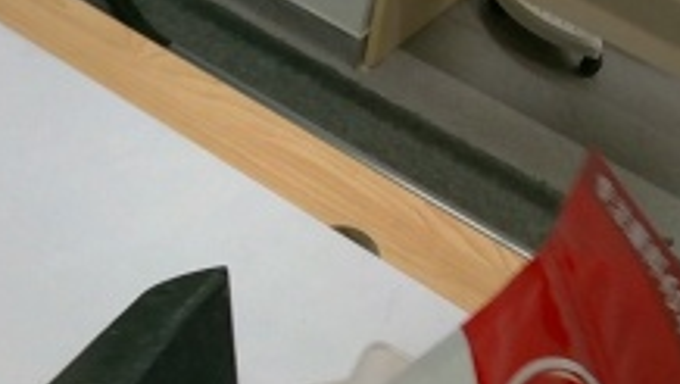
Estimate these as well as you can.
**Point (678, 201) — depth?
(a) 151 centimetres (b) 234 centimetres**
(a)

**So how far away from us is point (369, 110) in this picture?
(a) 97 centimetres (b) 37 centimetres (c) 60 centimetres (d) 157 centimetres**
(d)

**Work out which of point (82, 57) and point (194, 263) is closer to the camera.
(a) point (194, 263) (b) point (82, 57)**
(a)

